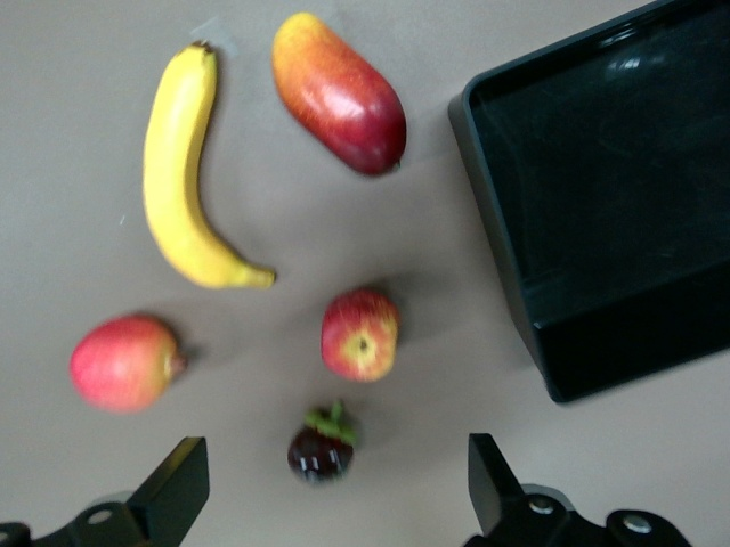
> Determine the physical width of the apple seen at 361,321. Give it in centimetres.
Approx. 5.9 centimeters
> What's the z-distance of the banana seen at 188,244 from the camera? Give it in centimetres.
Approx. 34.5 centimeters
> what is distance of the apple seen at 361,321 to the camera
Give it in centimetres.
Approx. 34.6 centimeters
